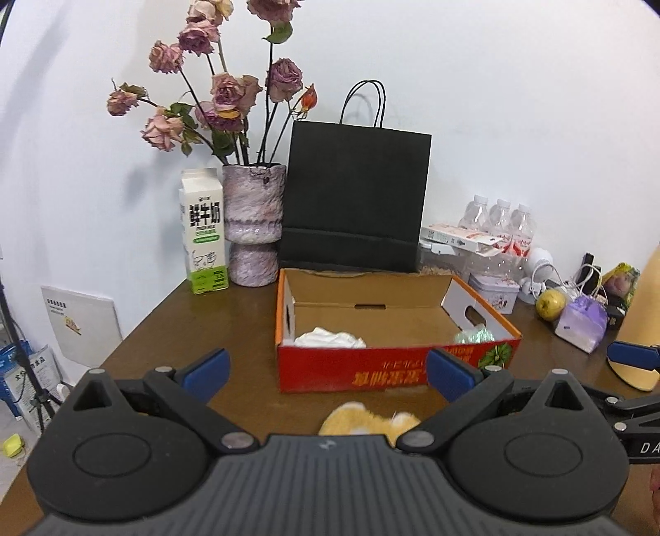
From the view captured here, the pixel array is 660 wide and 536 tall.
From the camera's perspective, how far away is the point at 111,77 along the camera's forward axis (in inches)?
20.85

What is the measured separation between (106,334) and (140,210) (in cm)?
46.5

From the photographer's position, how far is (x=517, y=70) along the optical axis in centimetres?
49.7

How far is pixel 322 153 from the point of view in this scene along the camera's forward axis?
515 mm

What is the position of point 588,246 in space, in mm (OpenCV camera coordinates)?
(737, -81, 640)

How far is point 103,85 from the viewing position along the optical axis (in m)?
0.537

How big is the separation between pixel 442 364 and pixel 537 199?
2.324 feet

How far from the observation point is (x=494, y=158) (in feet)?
1.924

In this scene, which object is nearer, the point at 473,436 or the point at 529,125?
the point at 473,436

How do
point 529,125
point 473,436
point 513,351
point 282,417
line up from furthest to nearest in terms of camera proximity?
point 529,125, point 513,351, point 282,417, point 473,436

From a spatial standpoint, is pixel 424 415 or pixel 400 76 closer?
pixel 424 415

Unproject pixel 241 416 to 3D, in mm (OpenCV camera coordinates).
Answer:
(-95, 155, 304)

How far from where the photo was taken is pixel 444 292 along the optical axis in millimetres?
570

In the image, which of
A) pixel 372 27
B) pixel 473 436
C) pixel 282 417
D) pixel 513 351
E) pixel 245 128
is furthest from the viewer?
pixel 372 27

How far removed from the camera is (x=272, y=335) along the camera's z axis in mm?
454

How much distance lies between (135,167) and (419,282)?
0.714 metres

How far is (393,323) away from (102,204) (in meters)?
0.799

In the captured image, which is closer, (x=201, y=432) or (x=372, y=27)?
(x=201, y=432)

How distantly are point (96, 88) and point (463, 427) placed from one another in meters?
0.982

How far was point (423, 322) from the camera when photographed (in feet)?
1.728

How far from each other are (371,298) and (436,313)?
129 millimetres

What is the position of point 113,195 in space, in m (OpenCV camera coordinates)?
(-0.575, -0.212, 0.655)

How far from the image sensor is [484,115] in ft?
1.810
